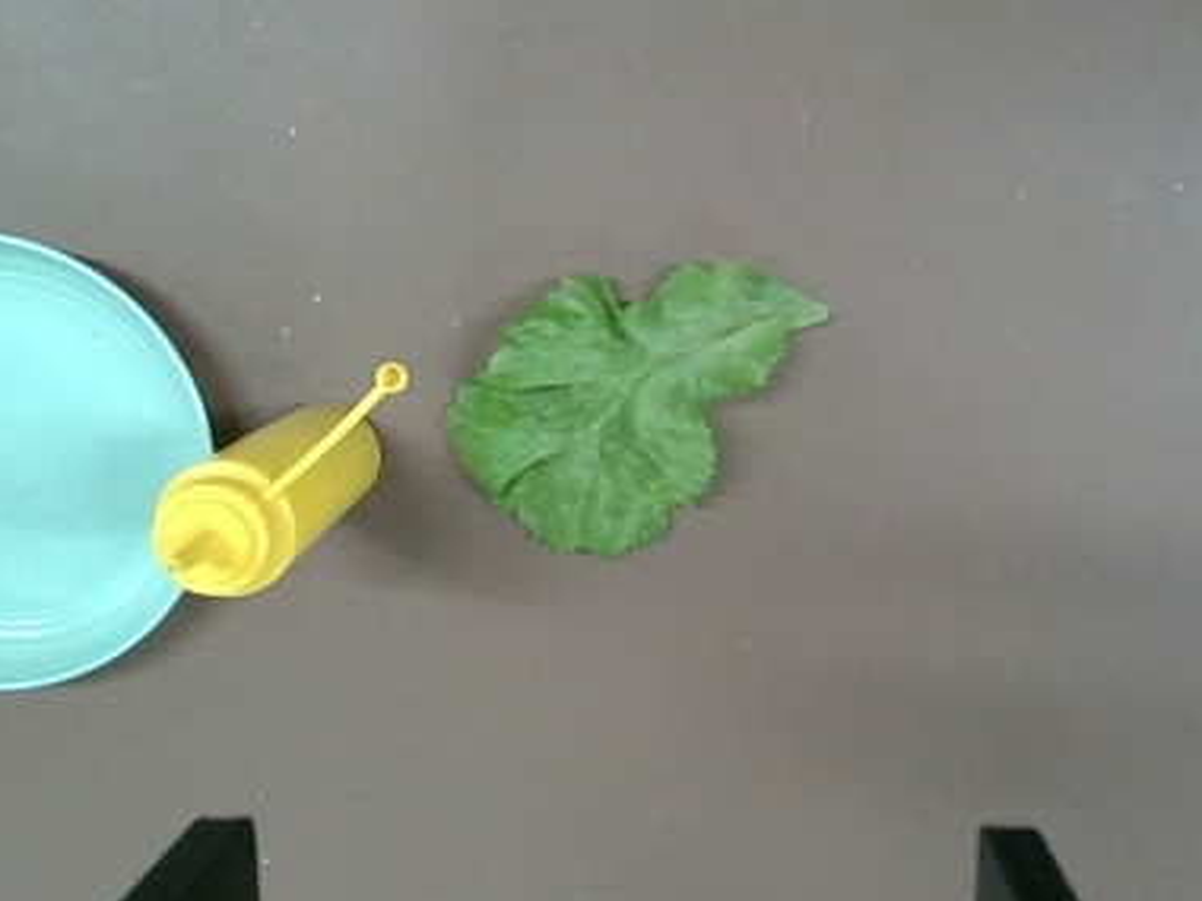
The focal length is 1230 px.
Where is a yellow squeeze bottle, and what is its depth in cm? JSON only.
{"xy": [245, 512], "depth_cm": 39.7}
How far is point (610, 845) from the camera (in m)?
0.582
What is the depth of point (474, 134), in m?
0.531
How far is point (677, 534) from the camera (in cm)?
56.2
